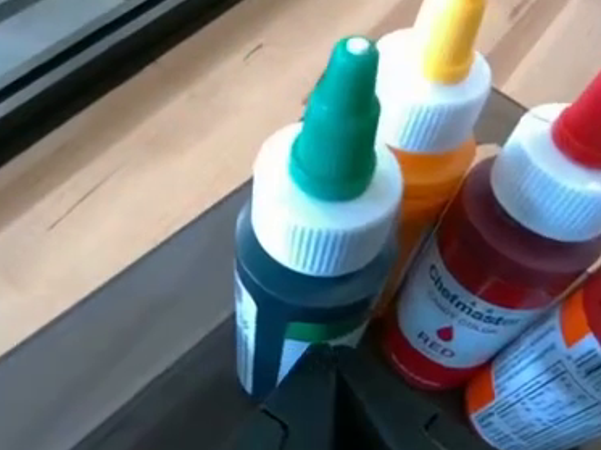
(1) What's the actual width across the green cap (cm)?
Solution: 1.2cm
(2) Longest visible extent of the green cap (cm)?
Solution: 2.6cm
